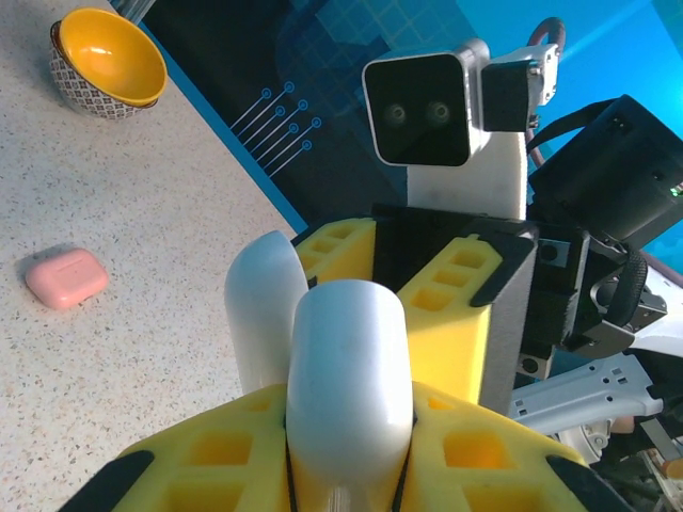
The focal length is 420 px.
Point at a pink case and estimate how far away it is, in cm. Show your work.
Position in the image: (72, 276)
Edges: (55, 256), (78, 302)
Size in pixels = sqrt((78 - 55)^2 + (302 - 256)^2) = 51 px
Actual size: about 4.3 cm
Distance from the camera = focal length * actual size / size in pixels = 420 * 4.3 / 51 = 35.4 cm
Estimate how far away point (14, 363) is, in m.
0.300
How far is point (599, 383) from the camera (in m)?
0.439
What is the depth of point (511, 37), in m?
0.561
